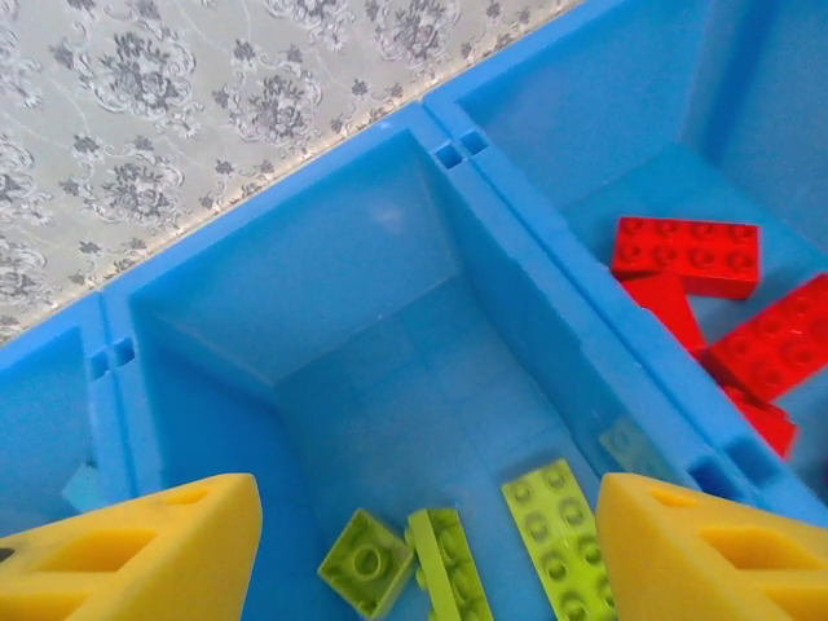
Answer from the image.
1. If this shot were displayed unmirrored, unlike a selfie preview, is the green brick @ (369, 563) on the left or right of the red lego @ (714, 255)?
left
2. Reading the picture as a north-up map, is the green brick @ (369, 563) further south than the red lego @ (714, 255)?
yes
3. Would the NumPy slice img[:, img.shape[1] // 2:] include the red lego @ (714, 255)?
yes
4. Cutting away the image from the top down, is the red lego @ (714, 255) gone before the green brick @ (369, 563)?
yes
